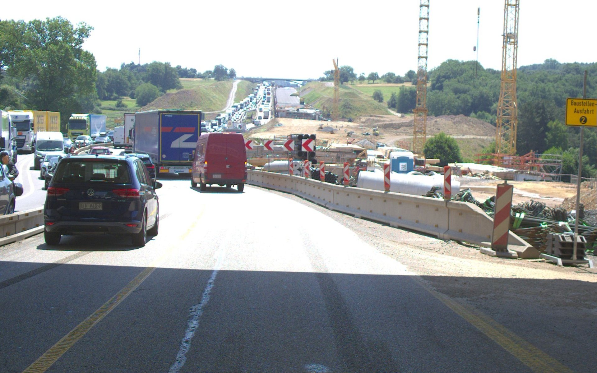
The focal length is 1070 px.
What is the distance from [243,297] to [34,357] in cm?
421

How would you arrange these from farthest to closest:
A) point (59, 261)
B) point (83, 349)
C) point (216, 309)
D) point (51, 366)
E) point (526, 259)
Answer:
point (526, 259)
point (59, 261)
point (216, 309)
point (83, 349)
point (51, 366)

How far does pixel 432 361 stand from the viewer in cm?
841

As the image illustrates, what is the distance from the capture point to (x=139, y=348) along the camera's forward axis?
884 cm

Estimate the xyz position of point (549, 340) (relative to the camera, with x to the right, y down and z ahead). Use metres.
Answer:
(2.26, 1.40, 9.52)

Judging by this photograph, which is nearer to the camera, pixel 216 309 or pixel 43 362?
pixel 43 362

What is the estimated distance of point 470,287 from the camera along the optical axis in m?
13.6

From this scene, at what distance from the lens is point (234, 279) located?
14159 millimetres

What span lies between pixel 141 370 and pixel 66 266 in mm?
7829

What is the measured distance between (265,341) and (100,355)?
148 centimetres

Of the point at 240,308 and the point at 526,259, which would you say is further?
the point at 526,259

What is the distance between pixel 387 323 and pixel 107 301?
3381mm

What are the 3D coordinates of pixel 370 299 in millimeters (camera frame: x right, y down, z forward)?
(852, 1344, 12330)

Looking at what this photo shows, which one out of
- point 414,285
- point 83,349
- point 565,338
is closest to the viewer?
point 83,349

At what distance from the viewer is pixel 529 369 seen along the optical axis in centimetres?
815

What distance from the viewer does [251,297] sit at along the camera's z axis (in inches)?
485

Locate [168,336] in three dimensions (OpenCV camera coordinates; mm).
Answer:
(-1132, 1352, 9406)

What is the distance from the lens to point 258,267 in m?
15.8

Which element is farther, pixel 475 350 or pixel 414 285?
pixel 414 285

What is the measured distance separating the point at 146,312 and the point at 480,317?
3.41m

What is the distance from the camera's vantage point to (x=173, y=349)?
29.1ft

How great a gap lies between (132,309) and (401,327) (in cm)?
289

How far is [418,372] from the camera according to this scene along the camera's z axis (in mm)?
8001
